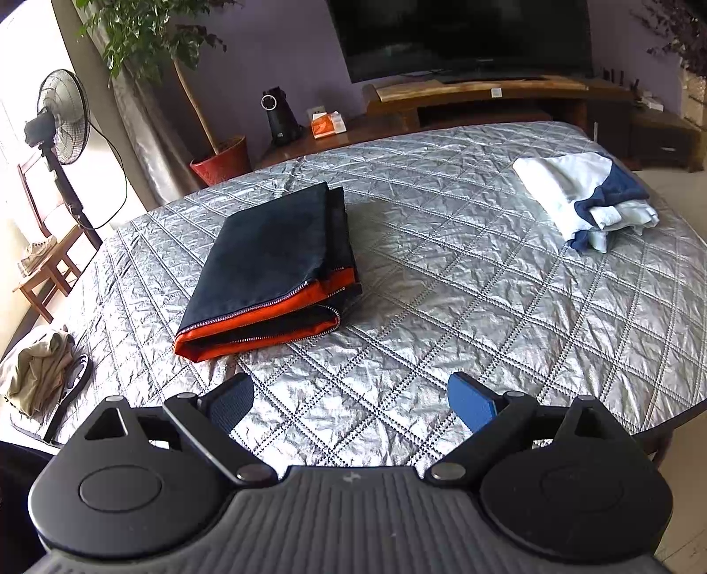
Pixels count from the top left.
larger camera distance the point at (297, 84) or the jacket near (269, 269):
the point at (297, 84)
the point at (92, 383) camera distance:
356 millimeters
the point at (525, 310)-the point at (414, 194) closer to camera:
the point at (525, 310)
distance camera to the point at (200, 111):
999 millimeters
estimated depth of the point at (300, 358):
305 millimeters
